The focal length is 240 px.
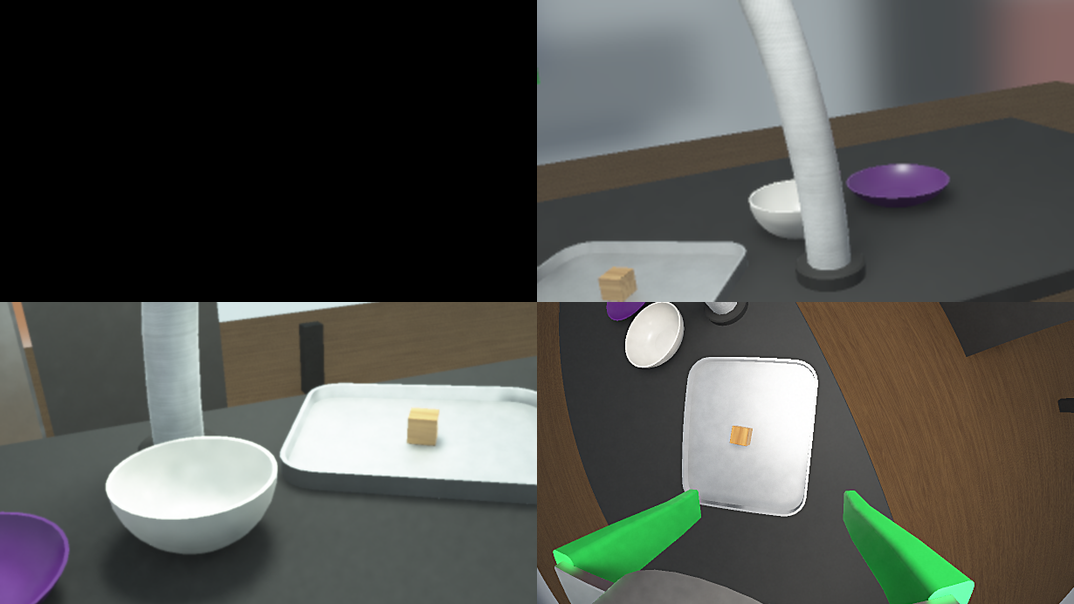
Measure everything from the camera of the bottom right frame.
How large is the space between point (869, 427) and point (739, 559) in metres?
1.053

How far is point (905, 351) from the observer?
1246mm

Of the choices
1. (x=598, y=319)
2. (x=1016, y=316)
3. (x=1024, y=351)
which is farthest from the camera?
(x=1024, y=351)

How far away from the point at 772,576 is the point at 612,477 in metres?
0.459

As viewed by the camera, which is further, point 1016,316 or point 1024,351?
point 1024,351

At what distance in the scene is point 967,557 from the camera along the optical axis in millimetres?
1422

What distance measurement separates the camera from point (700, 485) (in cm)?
44.0

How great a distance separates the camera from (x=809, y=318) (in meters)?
1.227

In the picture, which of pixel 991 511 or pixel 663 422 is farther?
pixel 991 511

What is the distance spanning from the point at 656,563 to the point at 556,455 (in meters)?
2.203

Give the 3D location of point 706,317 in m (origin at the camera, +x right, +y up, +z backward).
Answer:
(-0.202, 0.280, -0.399)

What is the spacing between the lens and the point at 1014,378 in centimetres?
124.4

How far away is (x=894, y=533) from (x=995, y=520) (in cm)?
201.9

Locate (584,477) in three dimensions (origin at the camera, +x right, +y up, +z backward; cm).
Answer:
(-187.4, -20.2, -136.5)

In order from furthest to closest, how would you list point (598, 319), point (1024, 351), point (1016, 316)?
point (1024, 351) → point (1016, 316) → point (598, 319)

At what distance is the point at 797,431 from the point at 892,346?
3.758 feet

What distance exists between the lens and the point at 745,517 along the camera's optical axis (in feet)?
1.478

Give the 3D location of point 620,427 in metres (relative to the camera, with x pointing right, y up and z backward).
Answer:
(-0.432, 0.061, -0.428)

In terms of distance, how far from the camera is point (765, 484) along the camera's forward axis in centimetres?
43.8

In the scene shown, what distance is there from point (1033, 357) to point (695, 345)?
7.841ft

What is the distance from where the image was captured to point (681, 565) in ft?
1.541

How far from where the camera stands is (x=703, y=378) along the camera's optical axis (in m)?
0.413

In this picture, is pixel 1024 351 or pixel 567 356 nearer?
pixel 567 356
